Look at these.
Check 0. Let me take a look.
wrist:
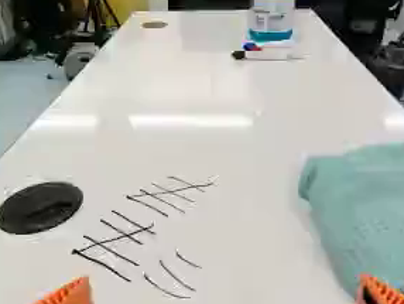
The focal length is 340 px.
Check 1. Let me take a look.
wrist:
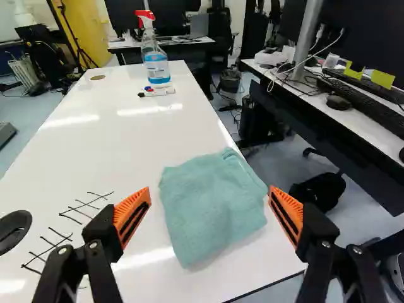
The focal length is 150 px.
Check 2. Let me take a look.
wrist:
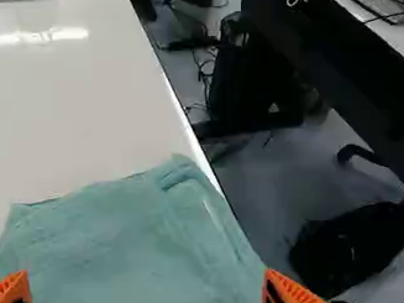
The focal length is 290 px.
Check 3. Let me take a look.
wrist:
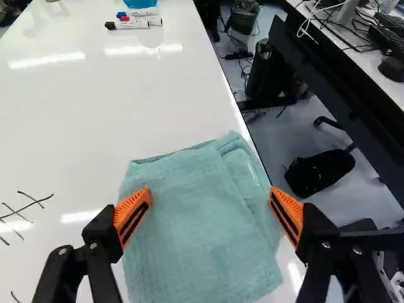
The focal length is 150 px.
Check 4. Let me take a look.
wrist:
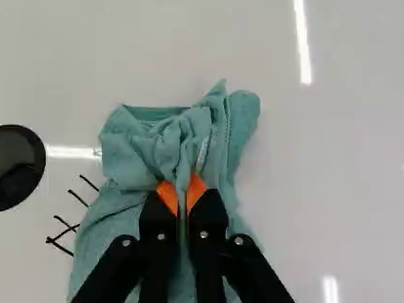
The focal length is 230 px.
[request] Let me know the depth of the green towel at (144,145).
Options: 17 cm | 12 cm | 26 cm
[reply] 17 cm
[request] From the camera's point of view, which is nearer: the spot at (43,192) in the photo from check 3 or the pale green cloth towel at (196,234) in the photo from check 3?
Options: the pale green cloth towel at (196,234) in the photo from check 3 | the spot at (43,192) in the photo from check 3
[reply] the pale green cloth towel at (196,234) in the photo from check 3
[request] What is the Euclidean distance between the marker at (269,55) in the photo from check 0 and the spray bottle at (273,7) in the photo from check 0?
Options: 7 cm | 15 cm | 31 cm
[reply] 15 cm
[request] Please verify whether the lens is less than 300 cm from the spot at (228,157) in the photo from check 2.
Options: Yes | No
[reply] Yes
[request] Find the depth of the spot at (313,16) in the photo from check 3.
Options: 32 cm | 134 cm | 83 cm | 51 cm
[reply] 51 cm
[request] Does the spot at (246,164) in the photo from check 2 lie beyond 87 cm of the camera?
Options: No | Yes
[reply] Yes
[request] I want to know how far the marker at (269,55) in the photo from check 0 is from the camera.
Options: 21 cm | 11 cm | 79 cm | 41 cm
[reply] 79 cm
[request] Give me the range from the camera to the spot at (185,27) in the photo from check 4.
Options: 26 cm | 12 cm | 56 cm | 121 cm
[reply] 26 cm
